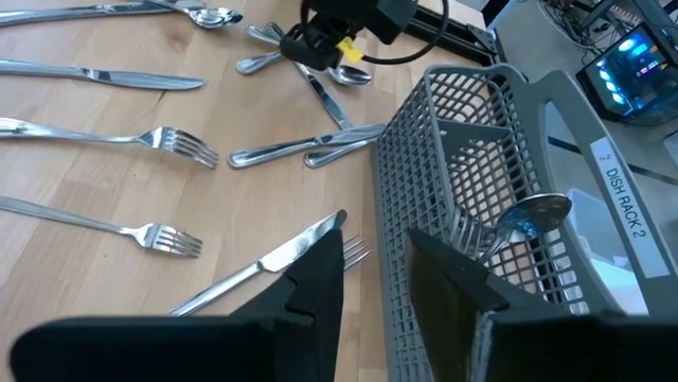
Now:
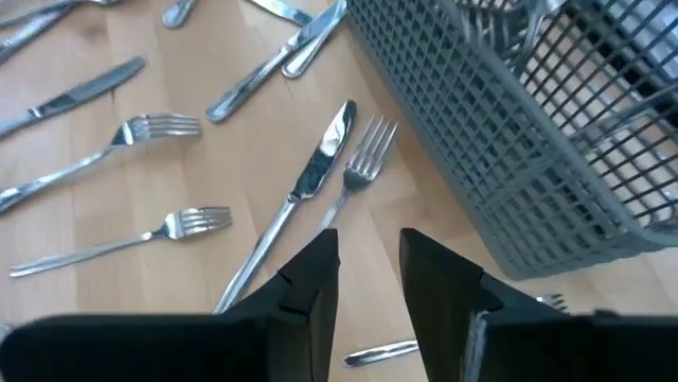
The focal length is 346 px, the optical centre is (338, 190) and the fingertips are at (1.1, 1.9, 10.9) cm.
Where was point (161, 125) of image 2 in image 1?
[188, 145]
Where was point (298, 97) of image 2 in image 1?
[306, 182]
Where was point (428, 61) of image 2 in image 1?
[414, 206]
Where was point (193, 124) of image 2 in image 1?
[213, 158]
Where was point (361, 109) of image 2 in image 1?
[349, 220]
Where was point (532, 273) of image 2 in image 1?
out of view
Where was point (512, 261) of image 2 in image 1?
out of view
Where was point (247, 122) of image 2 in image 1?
[256, 180]
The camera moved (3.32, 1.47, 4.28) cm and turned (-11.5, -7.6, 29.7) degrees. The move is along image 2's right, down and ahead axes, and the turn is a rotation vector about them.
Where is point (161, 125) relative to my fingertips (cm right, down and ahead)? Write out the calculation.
In image 1: (188, 145)
Lens distortion: small
Corrected for the turn = (188, 145) rotated by (11.5, 7.6, -29.7) degrees = (216, 147)
Shift in x = 216 - 161 = 55 px
Pixels from centre = 216 - 338 = -122 px
Depth = (focal length * move right - pixels from centre * move ahead) / shift = (346 * 3.32 - (-122) * 4.28) / 55 = (1148.72 - (-522.16)) / 55 = 1670.88 / 55 = 30.4 cm
Right of the camera = (x - centre x) * depth / focal length = (161 - 338) * 30.4 / 346 = -15.6 cm
Down from the camera = (y - centre y) * depth / focal length = (125 - 190) * 30.4 / 346 = -5.7 cm
From the fingertips = (right, down, depth) - fingertips = (-15.6, -5.7, 30.4) - (1.1, 1.9, 10.9) = (-16.7, -7.6, 19.5) cm
Between the fingers? no
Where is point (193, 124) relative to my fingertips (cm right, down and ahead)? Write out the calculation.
In image 1: (213, 158)
Lens distortion: small
Corrected for the turn = (213, 158) rotated by (11.5, 7.6, -29.7) degrees = (242, 146)
Shift in x = 242 - 193 = 49 px
Pixels from centre = 242 - 338 = -96 px
Depth = (focal length * move right - pixels from centre * move ahead) / shift = (346 * 3.32 - (-96) * 4.28) / 49 = (1148.72 - (-410.88)) / 49 = 1559.6 / 49 = 31.8 cm
Right of the camera = (x - centre x) * depth / focal length = (193 - 338) * 31.8 / 346 = -13.3 cm
Down from the camera = (y - centre y) * depth / focal length = (124 - 190) * 31.8 / 346 = -6.1 cm
From the fingertips = (right, down, depth) - fingertips = (-13.3, -6.1, 31.8) - (1.1, 1.9, 10.9) = (-14.4, -8.0, 20.9) cm
Between the fingers? no
